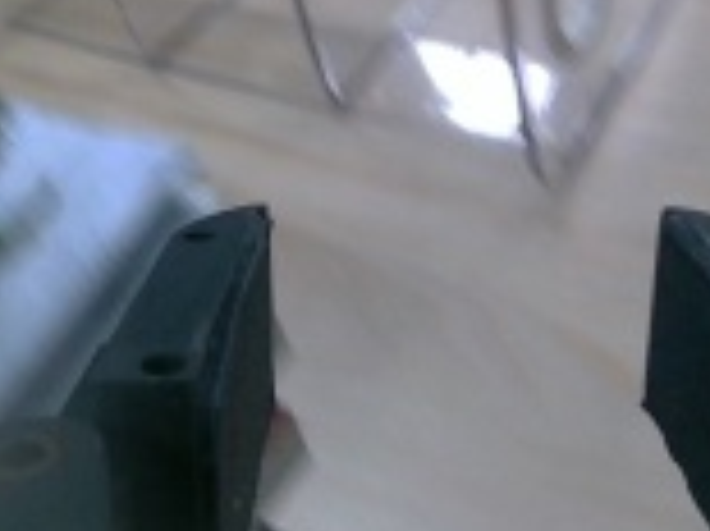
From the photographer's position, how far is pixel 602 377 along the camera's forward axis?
0.235 meters

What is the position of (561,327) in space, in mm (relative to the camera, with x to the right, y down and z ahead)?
(51, 15, 247)

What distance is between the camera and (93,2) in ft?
1.296

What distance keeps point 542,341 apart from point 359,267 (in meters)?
0.056

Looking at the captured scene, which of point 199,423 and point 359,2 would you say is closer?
point 199,423

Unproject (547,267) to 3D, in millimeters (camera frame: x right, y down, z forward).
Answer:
(51, 0, 260)

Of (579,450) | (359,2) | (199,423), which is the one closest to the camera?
(199,423)

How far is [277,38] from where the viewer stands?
0.353 meters

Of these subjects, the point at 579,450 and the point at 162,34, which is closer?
the point at 579,450

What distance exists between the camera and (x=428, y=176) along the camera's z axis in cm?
29.2

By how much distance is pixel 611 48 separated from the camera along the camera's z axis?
0.313 m

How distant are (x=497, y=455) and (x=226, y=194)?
0.404ft

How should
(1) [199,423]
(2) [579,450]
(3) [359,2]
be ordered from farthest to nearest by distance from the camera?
1. (3) [359,2]
2. (2) [579,450]
3. (1) [199,423]

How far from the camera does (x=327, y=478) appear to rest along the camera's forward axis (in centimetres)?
23.2

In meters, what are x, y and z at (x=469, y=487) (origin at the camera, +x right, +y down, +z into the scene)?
(0.026, 0.049, 0.224)

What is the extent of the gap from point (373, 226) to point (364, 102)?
0.056 m

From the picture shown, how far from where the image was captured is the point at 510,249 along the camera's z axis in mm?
267

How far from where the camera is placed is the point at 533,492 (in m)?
0.220

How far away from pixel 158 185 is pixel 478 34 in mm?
196

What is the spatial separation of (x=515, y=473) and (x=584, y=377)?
3.0 centimetres

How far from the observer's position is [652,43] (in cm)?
31.1

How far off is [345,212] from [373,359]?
54 mm
